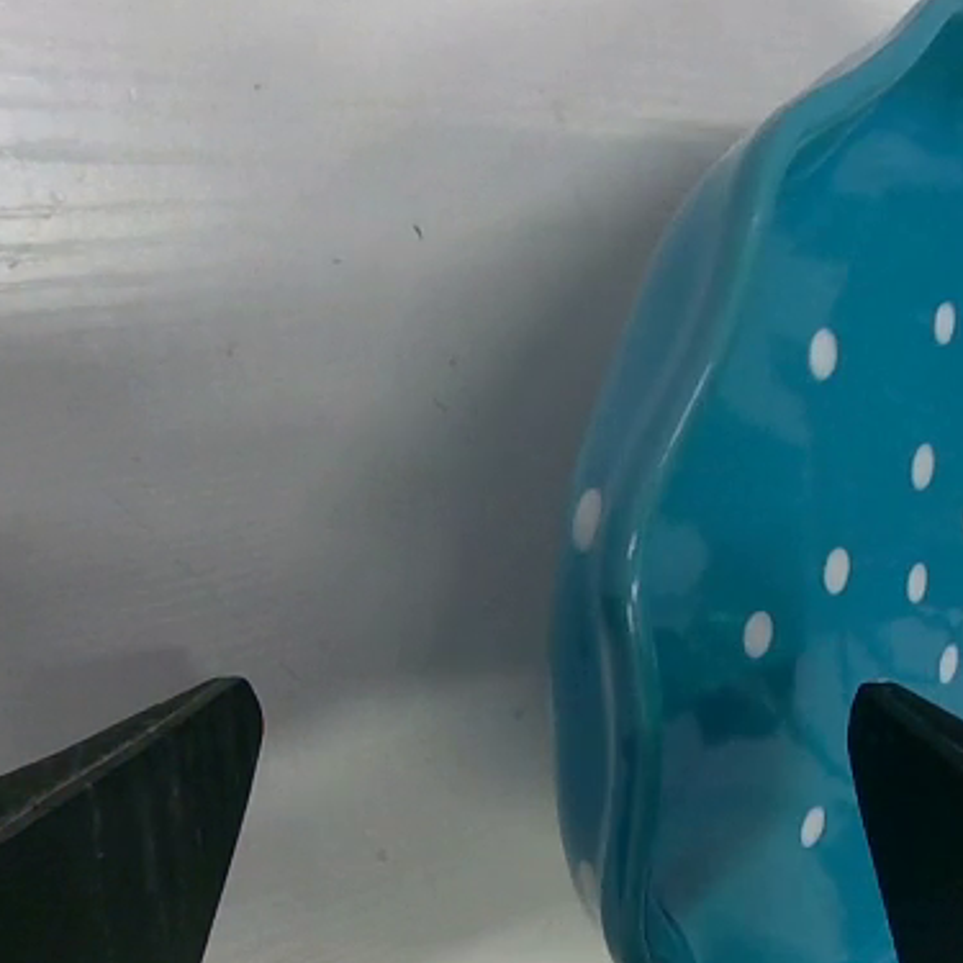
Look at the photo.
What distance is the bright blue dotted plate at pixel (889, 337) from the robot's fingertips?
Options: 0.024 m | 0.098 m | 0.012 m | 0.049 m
0.098 m
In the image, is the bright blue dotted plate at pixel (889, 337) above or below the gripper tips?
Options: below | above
above
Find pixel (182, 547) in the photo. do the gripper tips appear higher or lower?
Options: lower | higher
lower
